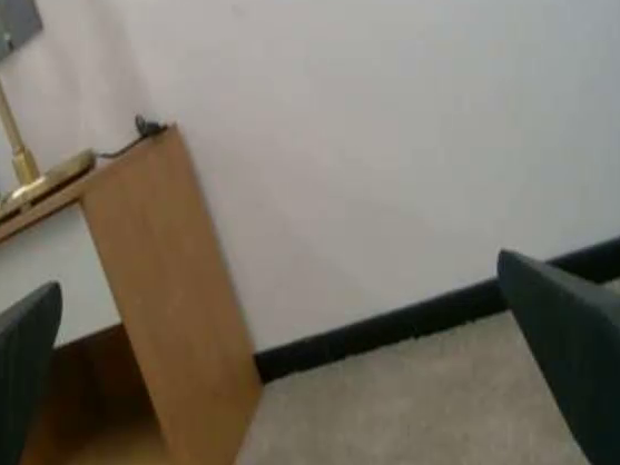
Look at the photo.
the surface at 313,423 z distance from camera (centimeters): 94.0
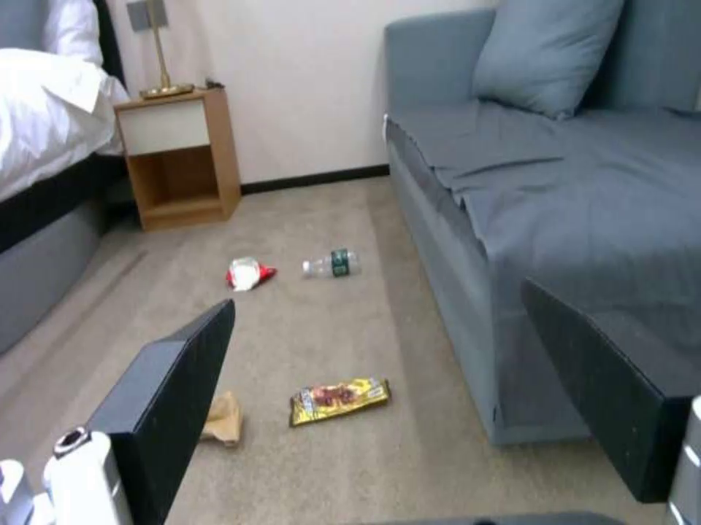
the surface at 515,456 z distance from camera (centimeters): 61.1
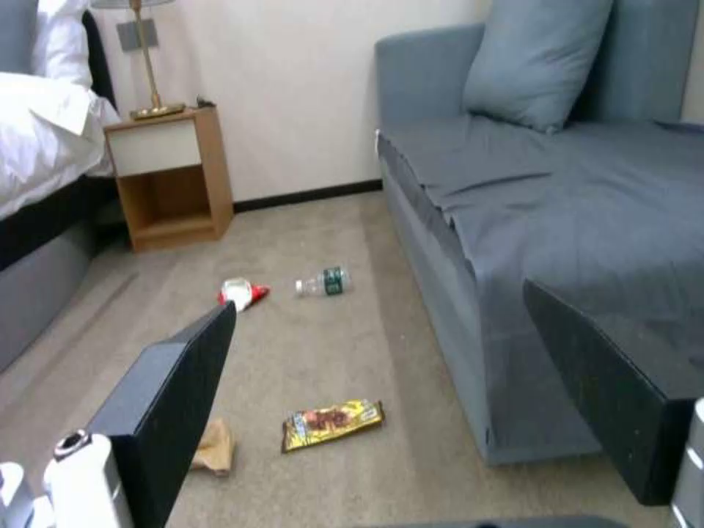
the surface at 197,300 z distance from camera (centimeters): 124.8
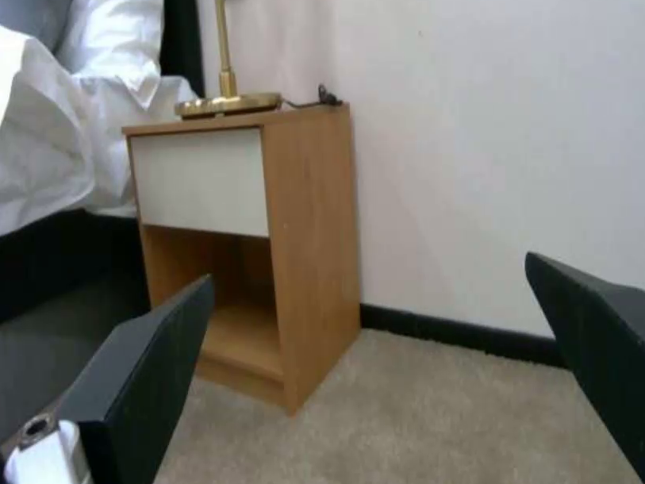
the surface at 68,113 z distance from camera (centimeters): 71.4
